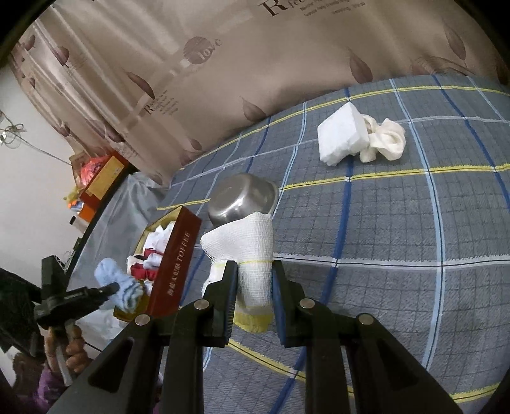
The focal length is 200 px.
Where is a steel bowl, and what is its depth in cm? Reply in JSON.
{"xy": [241, 194], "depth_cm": 27.4}
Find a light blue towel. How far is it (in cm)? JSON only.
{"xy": [107, 272], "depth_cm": 27.4}
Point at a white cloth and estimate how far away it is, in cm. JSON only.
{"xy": [346, 132], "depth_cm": 20.5}
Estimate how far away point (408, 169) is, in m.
0.171
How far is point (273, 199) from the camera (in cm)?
28.7
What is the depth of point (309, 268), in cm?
18.6
